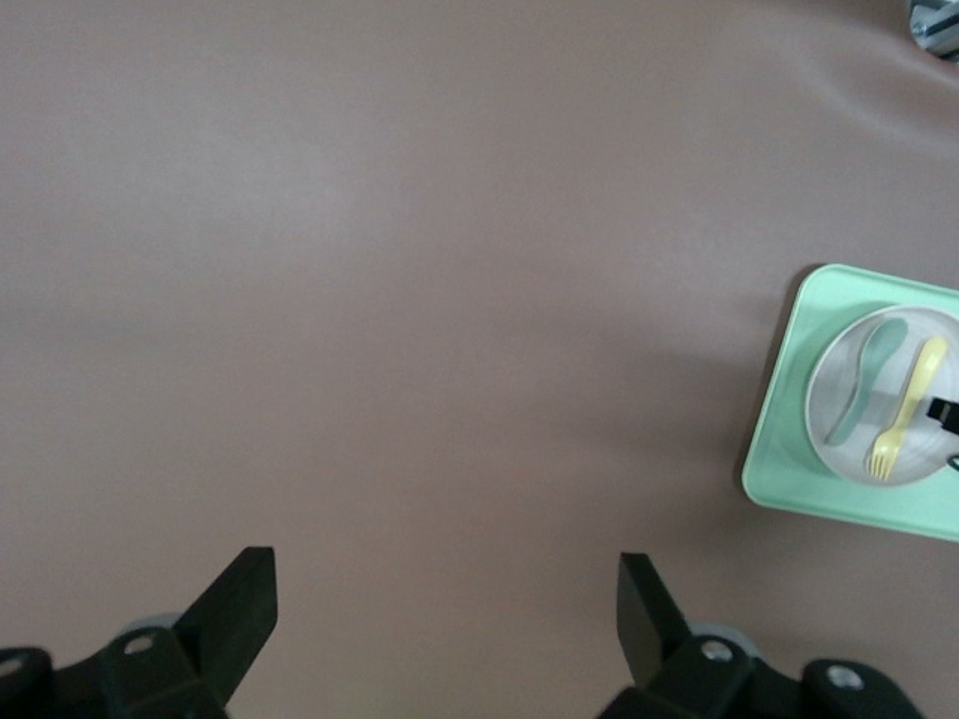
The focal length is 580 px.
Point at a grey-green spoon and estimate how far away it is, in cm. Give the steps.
Pixel: (887, 337)
Edges: (827, 444), (897, 317)
Apparent size = √((897 − 827)² + (444 − 317)²) = 145 px
Real size ≈ 14.7 cm
Distance from the camera = focal length × real size ÷ apparent size = 580 × 14.7 ÷ 145 = 58.8 cm
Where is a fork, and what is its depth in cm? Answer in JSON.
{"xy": [887, 445], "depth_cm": 61.3}
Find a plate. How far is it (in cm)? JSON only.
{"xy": [926, 448], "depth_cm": 62.1}
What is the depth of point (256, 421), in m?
0.595
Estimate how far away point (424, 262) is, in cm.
57.3
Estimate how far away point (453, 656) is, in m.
0.654
